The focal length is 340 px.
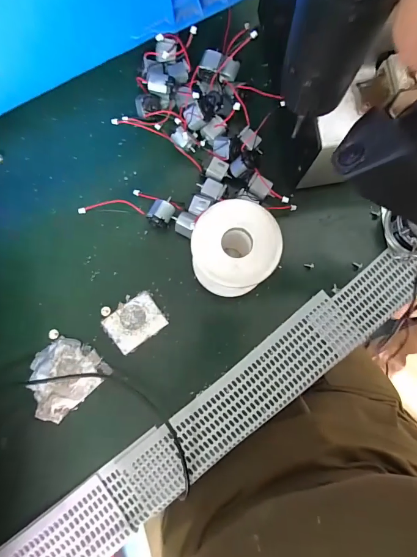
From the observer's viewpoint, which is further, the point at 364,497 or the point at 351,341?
the point at 351,341

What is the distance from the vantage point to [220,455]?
0.906 feet

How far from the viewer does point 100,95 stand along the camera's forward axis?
0.319 metres

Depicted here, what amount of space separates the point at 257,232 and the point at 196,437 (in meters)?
0.174

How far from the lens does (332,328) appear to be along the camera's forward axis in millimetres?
294

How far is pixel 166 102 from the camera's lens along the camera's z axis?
0.307 m

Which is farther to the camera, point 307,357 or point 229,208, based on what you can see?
point 307,357

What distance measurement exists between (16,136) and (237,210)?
22.5 cm

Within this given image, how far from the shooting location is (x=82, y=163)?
315mm

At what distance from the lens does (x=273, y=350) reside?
292 millimetres

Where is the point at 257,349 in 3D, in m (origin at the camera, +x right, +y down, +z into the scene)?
(0.042, 0.061, 0.292)

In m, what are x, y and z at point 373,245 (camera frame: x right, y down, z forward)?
(0.149, -0.030, 0.307)

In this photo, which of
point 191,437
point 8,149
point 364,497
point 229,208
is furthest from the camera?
point 8,149

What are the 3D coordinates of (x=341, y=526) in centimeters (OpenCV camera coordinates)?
(7.1, 13.2, 18.0)

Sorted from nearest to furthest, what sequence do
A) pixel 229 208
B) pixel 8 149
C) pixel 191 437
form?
1. pixel 229 208
2. pixel 191 437
3. pixel 8 149

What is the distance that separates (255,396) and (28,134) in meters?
0.310

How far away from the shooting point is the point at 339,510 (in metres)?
0.190

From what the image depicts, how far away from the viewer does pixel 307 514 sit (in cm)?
19.6

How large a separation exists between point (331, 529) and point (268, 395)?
111 mm

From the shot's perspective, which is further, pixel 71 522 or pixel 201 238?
pixel 71 522

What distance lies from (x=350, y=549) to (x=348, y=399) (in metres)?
0.208

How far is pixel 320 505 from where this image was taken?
0.197m

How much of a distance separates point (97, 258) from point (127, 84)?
6.67 inches
